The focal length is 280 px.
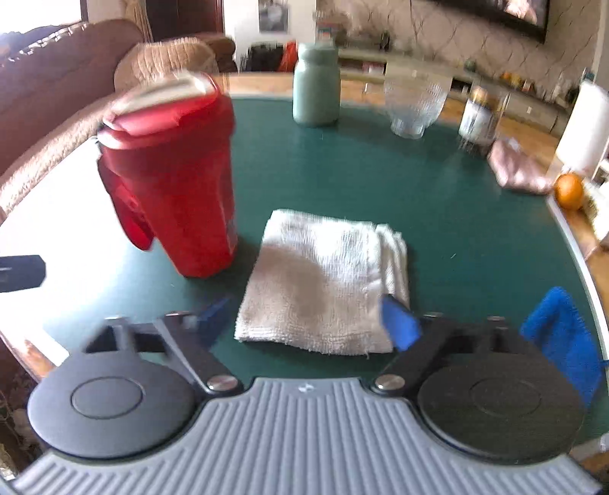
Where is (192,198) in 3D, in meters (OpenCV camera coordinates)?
(-0.076, -0.026, 0.177)

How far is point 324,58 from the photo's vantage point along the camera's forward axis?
39.2 centimetres

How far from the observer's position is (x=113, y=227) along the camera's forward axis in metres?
0.296

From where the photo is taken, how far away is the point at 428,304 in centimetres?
23.5

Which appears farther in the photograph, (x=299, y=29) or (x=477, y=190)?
(x=299, y=29)

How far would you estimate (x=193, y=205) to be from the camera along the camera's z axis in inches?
7.18

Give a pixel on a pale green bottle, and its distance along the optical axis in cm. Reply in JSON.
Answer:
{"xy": [316, 90], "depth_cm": 42.7}

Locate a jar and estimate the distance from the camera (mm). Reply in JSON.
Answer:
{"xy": [482, 118], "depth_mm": 380}

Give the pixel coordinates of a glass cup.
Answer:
(415,103)

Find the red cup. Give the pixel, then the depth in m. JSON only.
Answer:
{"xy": [171, 179], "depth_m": 0.156}

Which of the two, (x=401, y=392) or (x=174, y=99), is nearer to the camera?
(x=401, y=392)

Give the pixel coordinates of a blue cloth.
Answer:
(563,335)

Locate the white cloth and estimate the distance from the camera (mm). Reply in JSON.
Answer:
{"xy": [324, 282], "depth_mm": 232}

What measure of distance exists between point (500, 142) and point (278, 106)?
17.87 inches

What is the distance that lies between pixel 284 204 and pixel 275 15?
239.2 centimetres

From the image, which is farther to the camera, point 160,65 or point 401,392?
point 160,65

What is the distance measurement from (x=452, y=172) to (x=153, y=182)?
401 mm

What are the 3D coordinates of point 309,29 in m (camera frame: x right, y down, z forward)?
(0.028, -1.736, 1.886)

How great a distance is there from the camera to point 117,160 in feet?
0.452

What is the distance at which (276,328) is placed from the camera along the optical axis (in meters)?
0.199

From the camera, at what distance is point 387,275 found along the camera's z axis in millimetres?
239

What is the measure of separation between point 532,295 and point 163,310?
1.250ft

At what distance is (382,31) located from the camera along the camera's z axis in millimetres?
1834
